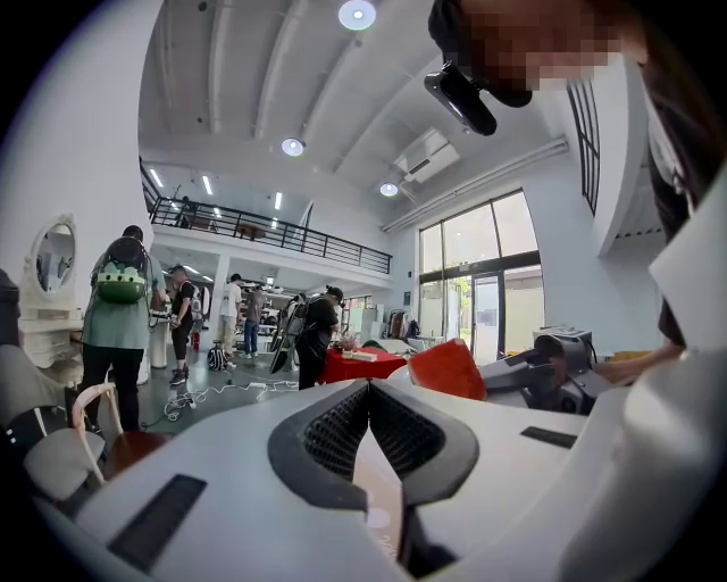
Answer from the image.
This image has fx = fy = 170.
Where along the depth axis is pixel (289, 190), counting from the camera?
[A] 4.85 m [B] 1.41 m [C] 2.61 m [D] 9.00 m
[A] 4.85 m
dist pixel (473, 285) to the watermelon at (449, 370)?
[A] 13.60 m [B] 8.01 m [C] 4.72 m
[C] 4.72 m
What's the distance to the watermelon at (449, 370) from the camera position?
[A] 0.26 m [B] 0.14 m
[B] 0.14 m
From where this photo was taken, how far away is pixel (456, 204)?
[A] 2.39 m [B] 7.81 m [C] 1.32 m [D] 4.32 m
[D] 4.32 m
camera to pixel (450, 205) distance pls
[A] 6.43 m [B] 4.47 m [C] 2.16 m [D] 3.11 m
[B] 4.47 m
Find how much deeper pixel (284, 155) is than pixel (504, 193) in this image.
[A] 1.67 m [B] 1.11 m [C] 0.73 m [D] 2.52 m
[B] 1.11 m
